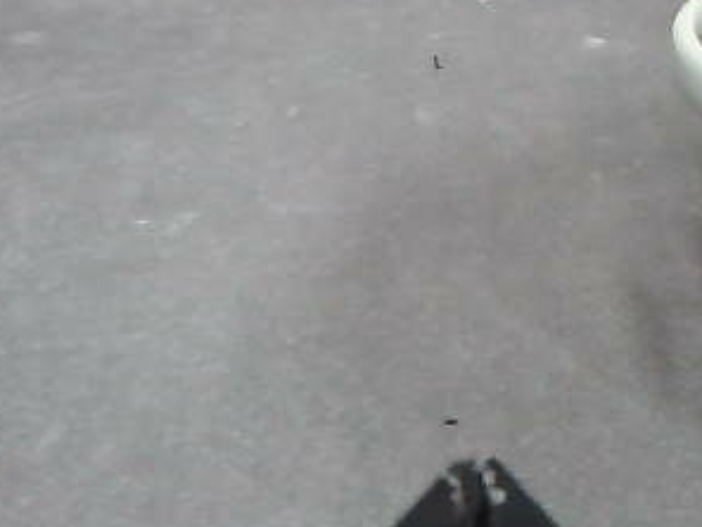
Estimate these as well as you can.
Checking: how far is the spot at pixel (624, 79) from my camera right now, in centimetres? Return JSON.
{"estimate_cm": 47.6}
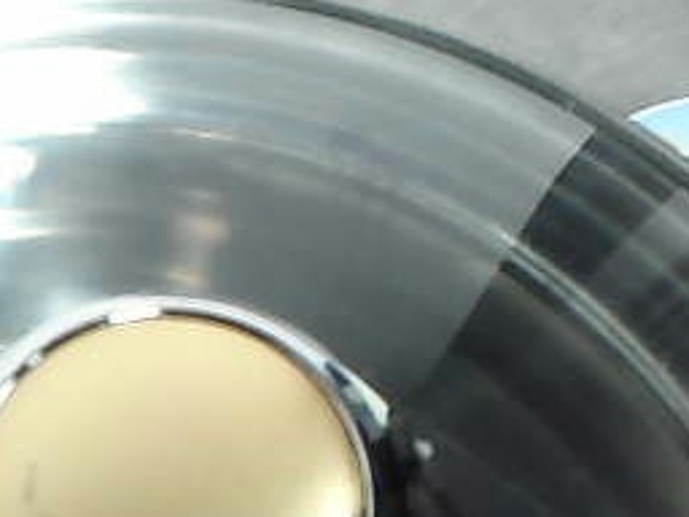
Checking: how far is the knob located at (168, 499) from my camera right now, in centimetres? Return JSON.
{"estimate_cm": 11.9}
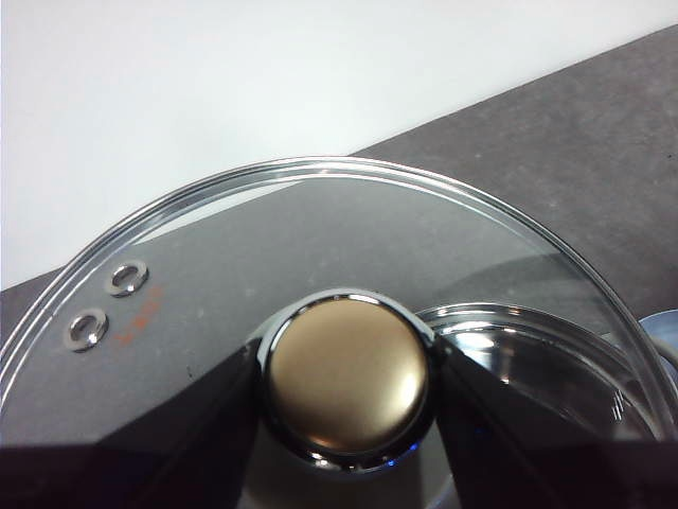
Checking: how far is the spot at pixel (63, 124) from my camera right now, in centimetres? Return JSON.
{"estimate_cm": 61.1}
